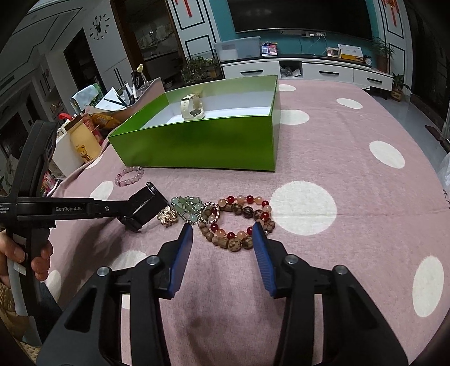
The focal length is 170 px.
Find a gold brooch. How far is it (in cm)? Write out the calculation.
Pixel: (169, 217)
Endpoints: (162, 209), (174, 223)
Apparent span = √((174 − 162)² + (223 − 209)²) = 18 px
Physical span ≈ 2.1 cm
Depth = focal length × physical span / apparent span = 170 × 2.1 / 18 = 19.8 cm
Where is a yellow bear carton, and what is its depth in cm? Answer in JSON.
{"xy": [83, 141], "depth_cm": 35.6}
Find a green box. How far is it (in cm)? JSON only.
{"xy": [202, 138], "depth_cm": 19.9}
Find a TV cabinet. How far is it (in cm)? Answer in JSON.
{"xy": [323, 70], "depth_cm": 127.0}
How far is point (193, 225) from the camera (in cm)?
18.0
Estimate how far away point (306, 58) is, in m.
1.244
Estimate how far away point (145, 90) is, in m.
0.514
